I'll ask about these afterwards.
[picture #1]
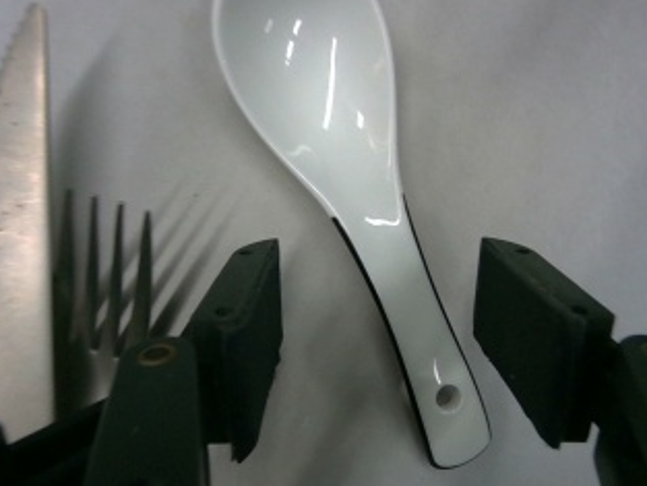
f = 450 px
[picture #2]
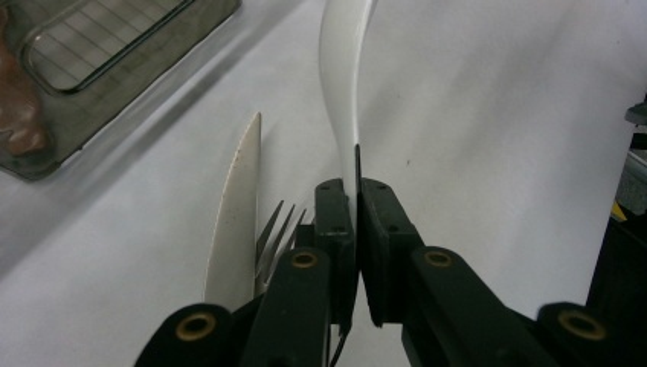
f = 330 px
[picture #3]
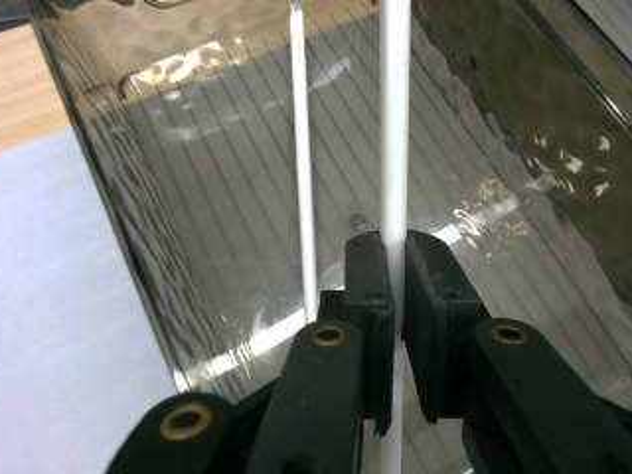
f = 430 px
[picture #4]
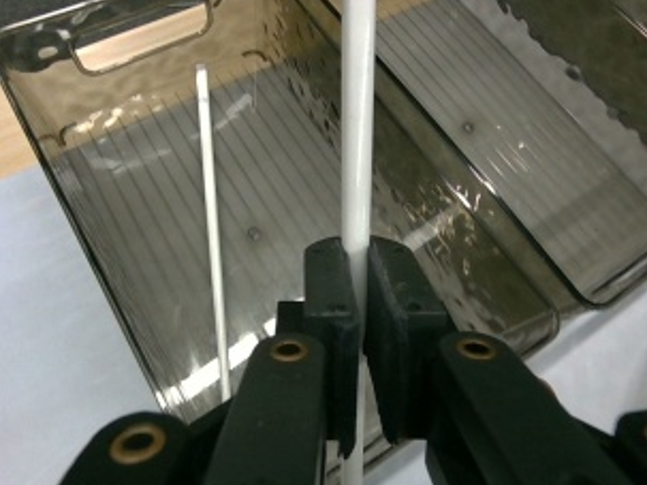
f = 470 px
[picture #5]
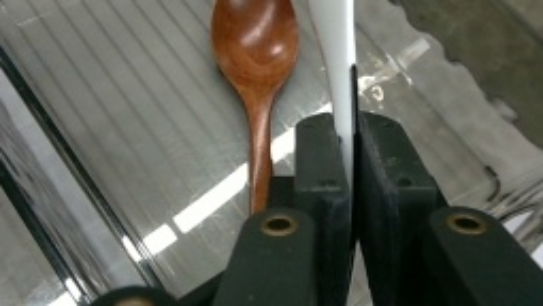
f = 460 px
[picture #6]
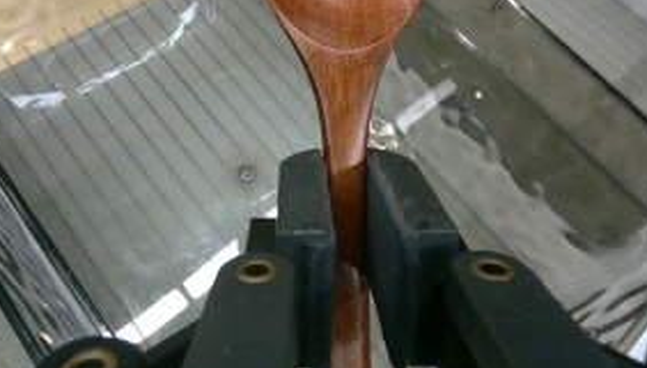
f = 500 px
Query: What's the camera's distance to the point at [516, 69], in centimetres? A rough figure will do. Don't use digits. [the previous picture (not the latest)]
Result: Seventeen centimetres
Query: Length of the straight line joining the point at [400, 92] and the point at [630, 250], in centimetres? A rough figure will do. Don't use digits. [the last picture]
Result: Eleven centimetres
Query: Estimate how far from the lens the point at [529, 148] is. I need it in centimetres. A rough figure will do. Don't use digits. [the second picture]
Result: Twenty-one centimetres
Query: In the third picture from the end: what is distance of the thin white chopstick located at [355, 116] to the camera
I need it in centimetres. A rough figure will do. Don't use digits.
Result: Eight centimetres
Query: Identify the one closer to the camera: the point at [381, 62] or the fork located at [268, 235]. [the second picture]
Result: The fork located at [268, 235]
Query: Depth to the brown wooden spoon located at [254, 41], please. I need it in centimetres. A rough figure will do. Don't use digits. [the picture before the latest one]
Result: Twenty-one centimetres
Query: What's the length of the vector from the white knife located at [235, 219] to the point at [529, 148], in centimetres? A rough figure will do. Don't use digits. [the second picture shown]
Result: Nineteen centimetres
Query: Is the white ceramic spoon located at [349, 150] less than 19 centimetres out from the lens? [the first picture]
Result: Yes
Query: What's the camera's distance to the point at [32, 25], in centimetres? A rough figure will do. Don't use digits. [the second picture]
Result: Ten centimetres
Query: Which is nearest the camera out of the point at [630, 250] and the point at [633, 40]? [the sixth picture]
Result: The point at [630, 250]
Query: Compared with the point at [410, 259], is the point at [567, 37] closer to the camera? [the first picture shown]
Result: No
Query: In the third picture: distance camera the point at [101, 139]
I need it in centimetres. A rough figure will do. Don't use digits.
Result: Fifteen centimetres
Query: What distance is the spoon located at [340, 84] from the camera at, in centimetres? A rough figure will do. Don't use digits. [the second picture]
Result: Nine centimetres
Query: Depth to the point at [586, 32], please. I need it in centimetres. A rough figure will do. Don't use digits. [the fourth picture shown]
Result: Thirty centimetres
